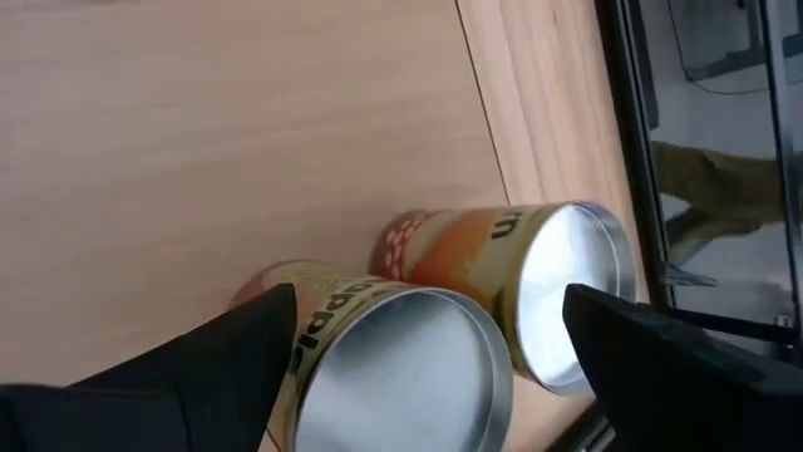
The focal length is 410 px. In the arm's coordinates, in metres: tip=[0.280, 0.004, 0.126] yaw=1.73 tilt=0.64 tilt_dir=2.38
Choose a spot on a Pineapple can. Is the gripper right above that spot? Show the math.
Pineapple can: at (402, 364)
Going straight down, the gripper lands at: (428, 296)
Gap right in the image ≈ -0.007 m
Gap up in the image ≈ -0.018 m
Image right, in the arm's axes = (cos(yaw), sin(yaw)) = (cos(1.73), sin(1.73)) = (-0.159, 0.987)
Image up, in the arm's axes = (-sin(yaw), cos(yaw)) = (-0.987, -0.159)
Move = gap right × image right + gap up × image up = -0.007 × (-0.159, 0.987) + (-0.018) × (-0.987, -0.159) = (0.019, -0.004) m
Target = tip + move = (0.280, 0.004) + (0.019, -0.004) = (0.299, 0.000) m
Length of the move = √(0.019² + (-0.004)²) = 0.019 m
Lined up (within 0.02 m)? 0.019 < 0.02, so yes
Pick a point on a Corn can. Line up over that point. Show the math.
Corn can: at (527, 301)
Going straight down, the gripper lands at: (428, 296)
Gap right in the image ≈ 0.037 m
Gap up in the image ≈ -0.004 m
Image right, in the arm's axes = (cos(yaw), sin(yaw)) = (cos(1.73), sin(1.73)) = (-0.159, 0.987)
Image up, in the arm's axes = (-sin(yaw), cos(yaw)) = (-0.987, -0.159)
Move = gap right × image right + gap up × image up = 0.037 × (-0.159, 0.987) + (-0.004) × (-0.987, -0.159) = (-0.002, 0.037) m
Target = tip + move = (0.280, 0.004) + (-0.002, 0.037) = (0.278, 0.041) m
Length of the move = √((-0.002)² + 0.037²) = 0.037 m
Lined up before moving (within 0.02 m)? 0.037 ≥ 0.02, so no
